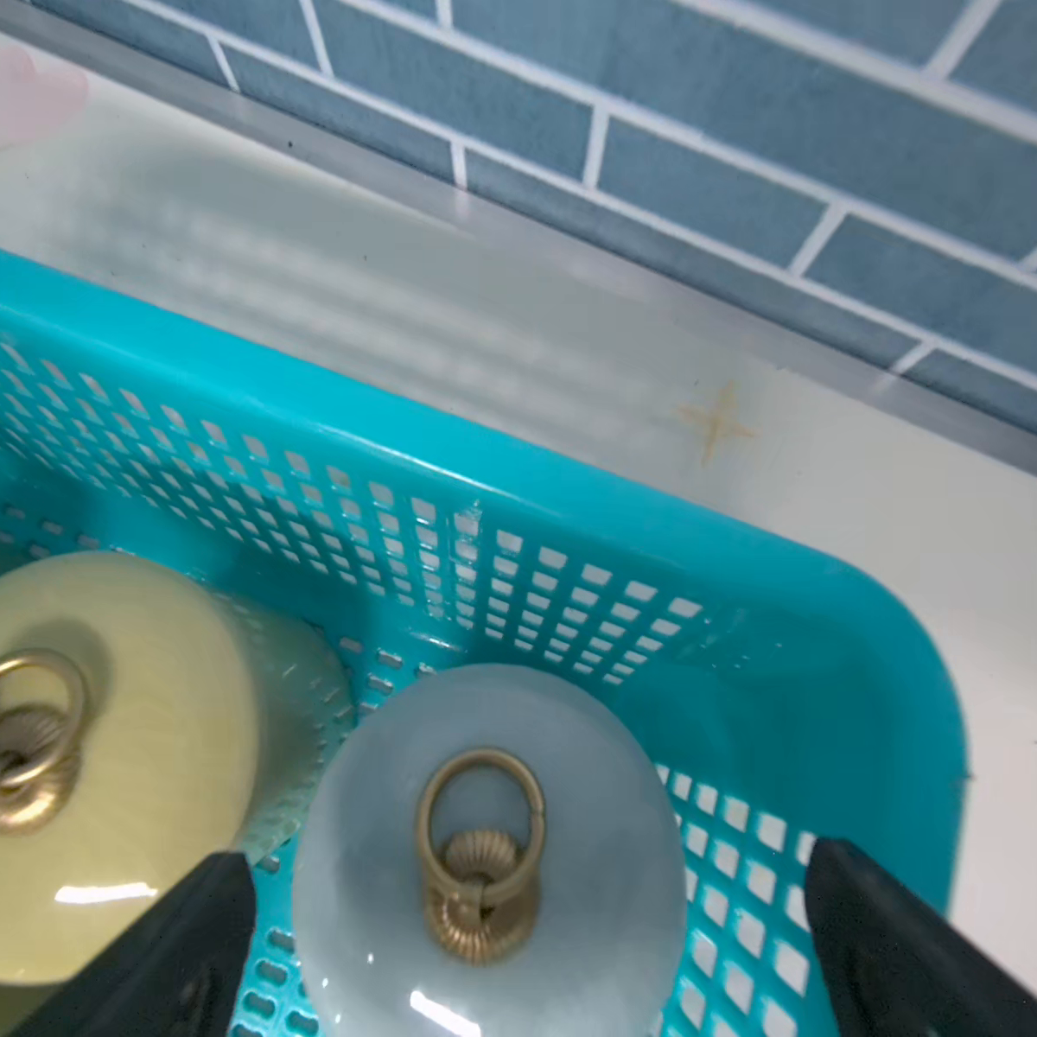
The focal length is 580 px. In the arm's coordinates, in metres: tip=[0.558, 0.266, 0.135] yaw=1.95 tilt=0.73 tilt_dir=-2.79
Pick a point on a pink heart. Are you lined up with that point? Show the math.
Pink heart: pixel (30, 98)
Where the gripper would land if lowered vertically: (534, 850)
Offset right in the image ≈ -0.235 m
Offset up in the image ≈ 0.283 m
Image right, in the arm's axes = (cos(yaw), sin(yaw)) = (cos(1.95), sin(1.95)) = (-0.370, 0.929)
Image up, in the arm's axes = (-sin(yaw), cos(yaw)) = (-0.929, -0.370)
Move = offset right × image right + offset up × image up = -0.235 × (-0.370, 0.929) + 0.283 × (-0.929, -0.370) = (-0.176, -0.323) m
Target = tip + move = (0.558, 0.266) + (-0.176, -0.323) = (0.382, -0.057) m
Distance to move = √((-0.176)² + (-0.323)²) = 0.368 m
Lined up (within 0.02 m)? 0.368 ≥ 0.02, so no
